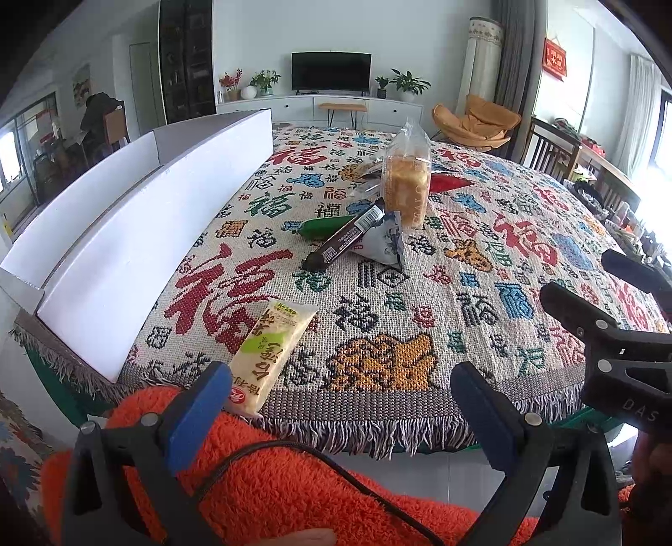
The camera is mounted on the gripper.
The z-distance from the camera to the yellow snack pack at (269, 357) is 6.6 inches.
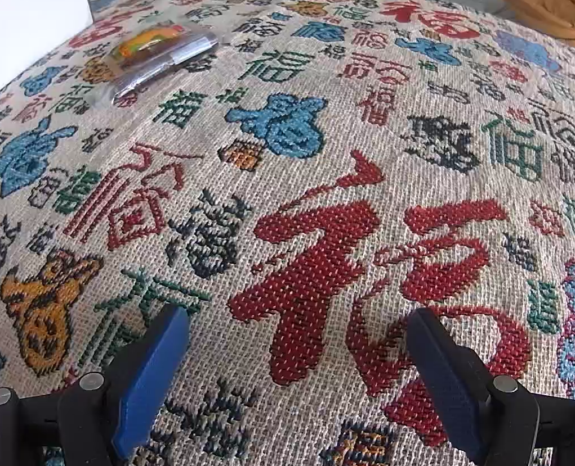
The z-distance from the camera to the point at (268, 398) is 4.1 inches.
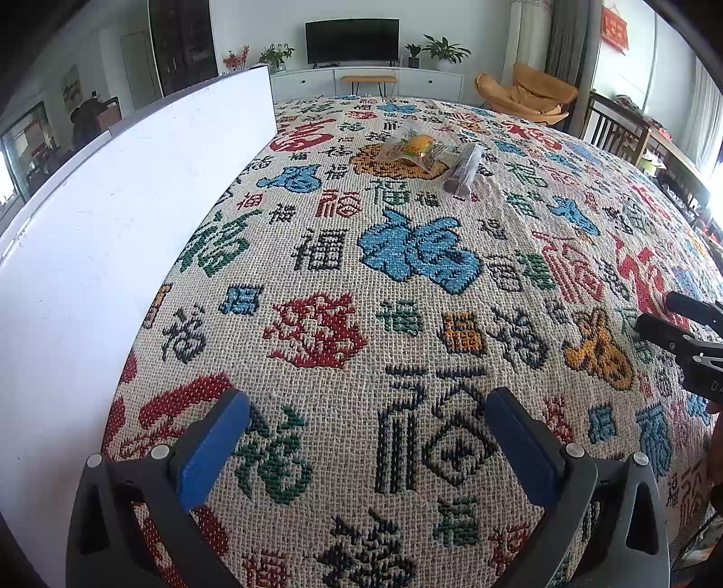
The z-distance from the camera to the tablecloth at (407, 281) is 5.9 inches.
